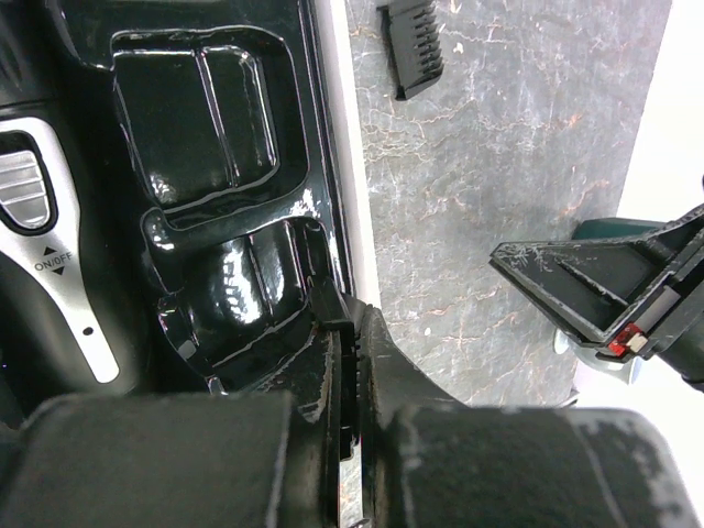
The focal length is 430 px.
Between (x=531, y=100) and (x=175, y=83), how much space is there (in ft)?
1.117

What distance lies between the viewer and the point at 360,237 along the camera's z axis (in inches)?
6.57

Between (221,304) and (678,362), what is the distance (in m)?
0.255

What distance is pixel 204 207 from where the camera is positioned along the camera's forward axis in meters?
0.132

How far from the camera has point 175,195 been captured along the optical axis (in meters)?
0.126

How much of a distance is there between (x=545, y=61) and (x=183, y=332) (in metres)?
0.383

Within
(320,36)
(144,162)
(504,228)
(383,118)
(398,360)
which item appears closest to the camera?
(398,360)

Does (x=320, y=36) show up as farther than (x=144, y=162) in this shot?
Yes

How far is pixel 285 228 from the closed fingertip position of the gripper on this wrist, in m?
0.039

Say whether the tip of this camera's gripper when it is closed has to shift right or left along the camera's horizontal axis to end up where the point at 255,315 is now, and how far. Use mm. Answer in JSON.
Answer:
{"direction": "left", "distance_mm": 34}

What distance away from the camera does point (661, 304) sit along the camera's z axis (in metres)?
0.238

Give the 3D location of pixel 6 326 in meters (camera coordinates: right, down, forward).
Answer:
(-0.085, 0.015, 0.103)

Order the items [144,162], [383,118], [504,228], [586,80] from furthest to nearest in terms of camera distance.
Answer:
[586,80] → [504,228] → [383,118] → [144,162]

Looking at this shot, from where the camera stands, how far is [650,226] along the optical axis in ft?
1.564

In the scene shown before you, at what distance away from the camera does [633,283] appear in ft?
0.817

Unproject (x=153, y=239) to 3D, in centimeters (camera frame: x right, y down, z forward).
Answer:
(-5.8, -0.7, 12.2)

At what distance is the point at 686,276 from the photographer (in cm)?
23.8

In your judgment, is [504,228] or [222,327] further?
[504,228]

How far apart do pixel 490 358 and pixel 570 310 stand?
198mm

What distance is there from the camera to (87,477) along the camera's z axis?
1.21 inches

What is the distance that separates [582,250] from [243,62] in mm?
222

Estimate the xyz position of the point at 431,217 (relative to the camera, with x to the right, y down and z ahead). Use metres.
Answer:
(0.052, -0.034, 0.305)

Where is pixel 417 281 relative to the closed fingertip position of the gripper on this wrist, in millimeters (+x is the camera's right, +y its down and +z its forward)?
(44, -7, 161)

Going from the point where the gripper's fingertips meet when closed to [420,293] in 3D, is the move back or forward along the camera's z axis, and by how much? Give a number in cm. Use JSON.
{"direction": "forward", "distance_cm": 16.9}

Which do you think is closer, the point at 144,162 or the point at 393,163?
the point at 144,162

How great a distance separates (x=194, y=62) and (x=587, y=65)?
46.1 cm

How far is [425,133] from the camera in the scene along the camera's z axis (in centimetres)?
27.9
